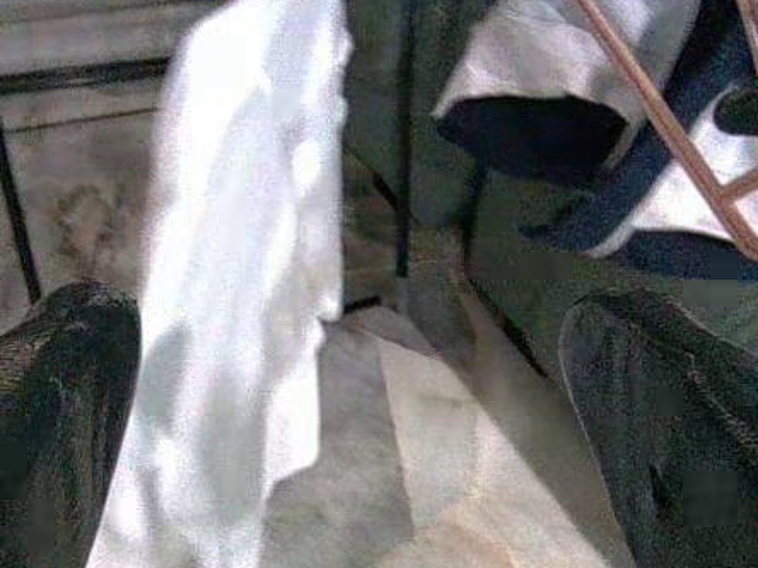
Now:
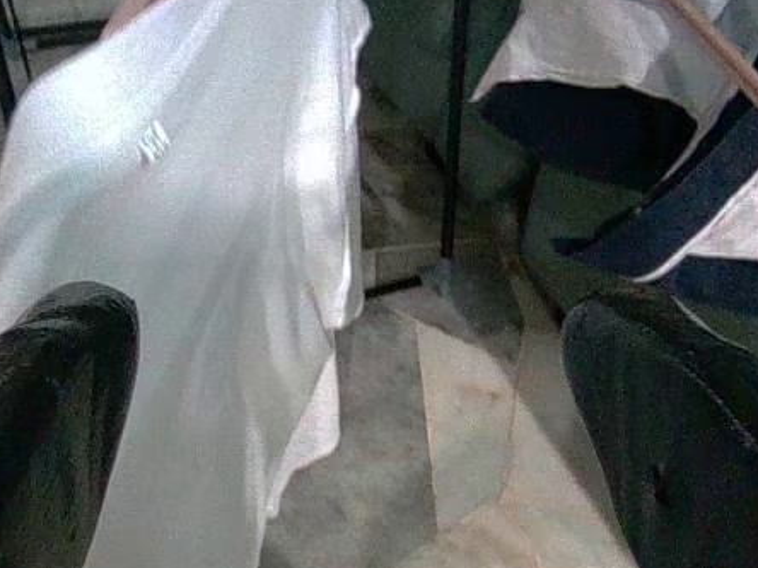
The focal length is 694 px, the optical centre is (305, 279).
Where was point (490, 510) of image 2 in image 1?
[462, 508]
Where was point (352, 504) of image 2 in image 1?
[331, 509]
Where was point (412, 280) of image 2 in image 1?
[371, 300]
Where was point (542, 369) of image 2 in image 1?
[496, 376]
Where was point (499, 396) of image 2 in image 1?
[459, 403]
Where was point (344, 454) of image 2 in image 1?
[320, 463]
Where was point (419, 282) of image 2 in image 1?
[378, 301]
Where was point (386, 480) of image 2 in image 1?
[362, 485]
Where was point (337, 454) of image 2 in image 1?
[315, 463]
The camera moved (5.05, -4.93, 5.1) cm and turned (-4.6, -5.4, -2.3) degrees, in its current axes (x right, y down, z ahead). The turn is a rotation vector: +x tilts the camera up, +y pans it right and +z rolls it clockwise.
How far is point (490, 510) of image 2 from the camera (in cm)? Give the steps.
Same point in image 1: (462, 508)
Lens distortion: small
Without the rotation = (462, 508) rotated by (4.6, 5.4, 2.3) degrees = (520, 460)
Disparity in y = 460 - 510 = -50 px
Pixels from centre = 460 - 279 = 181 px
Depth = (focal length × move down - pixels from centre × move ahead) / disparity = (694 × (-4.93) - 181 × 5.1) / (-50) = (-3421.42 - 923.1) / (-50) = -4344.52 / (-50) = 86.9 cm
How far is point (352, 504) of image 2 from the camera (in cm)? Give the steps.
Same point in image 1: (331, 509)
Lens distortion: small
Without the rotation = (331, 509) rotated by (4.6, 5.4, 2.3) degrees = (388, 452)
Disparity in y = 452 - 504 = -52 px
Pixels from centre = 452 - 279 = 173 px
Depth = (focal length × move down - pixels from centre × move ahead) / disparity = (694 × (-4.93) - 173 × 5.1) / (-52) = (-3421.42 - 882.3) / (-52) = -4303.72 / (-52) = 82.8 cm
